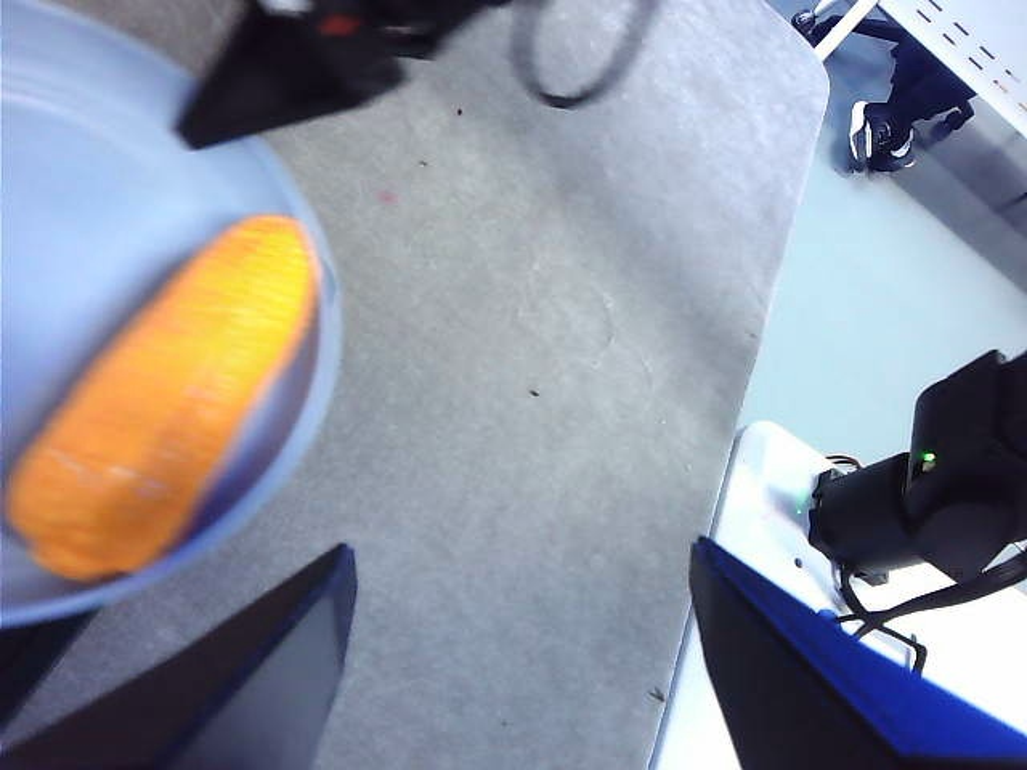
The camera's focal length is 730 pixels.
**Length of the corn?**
15.8 cm

